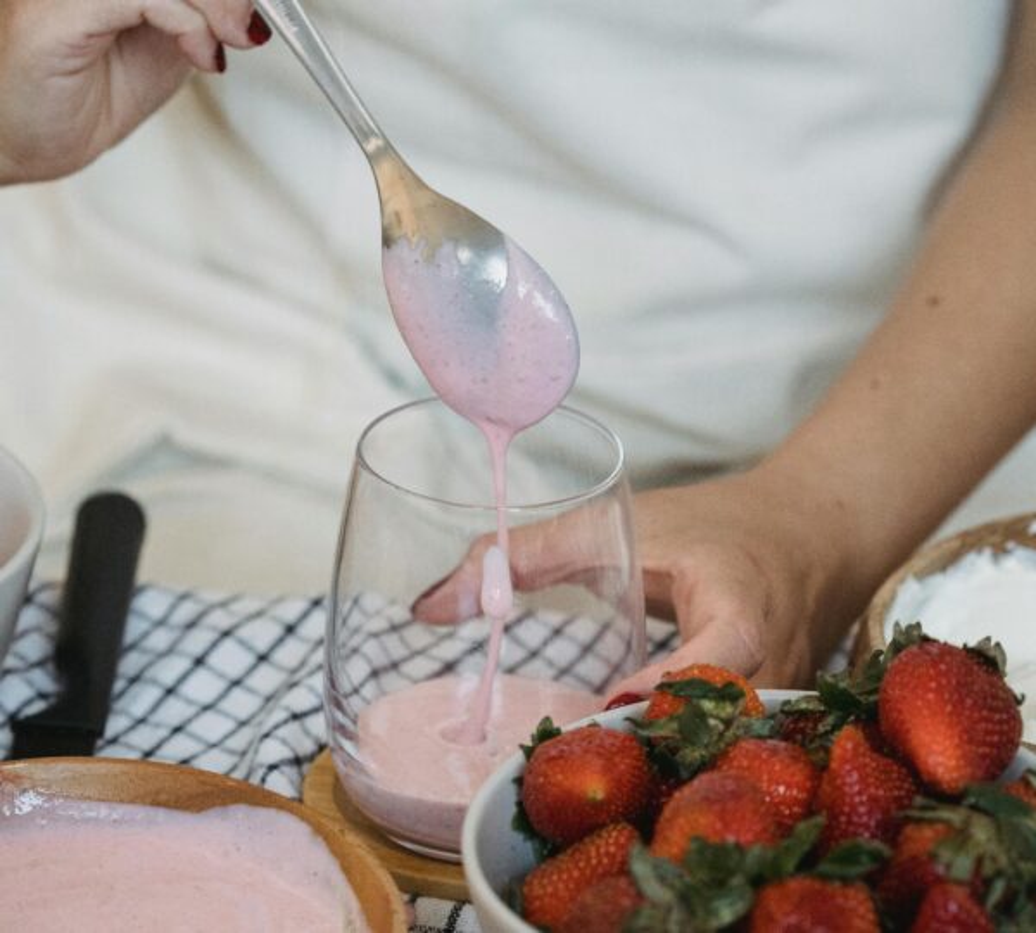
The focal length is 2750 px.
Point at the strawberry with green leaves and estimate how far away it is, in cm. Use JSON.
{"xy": [950, 714], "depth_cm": 59.0}
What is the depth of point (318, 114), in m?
0.988
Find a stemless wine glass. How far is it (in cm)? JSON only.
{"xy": [446, 652], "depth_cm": 74.0}
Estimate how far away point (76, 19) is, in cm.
84.7
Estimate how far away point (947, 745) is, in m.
0.588
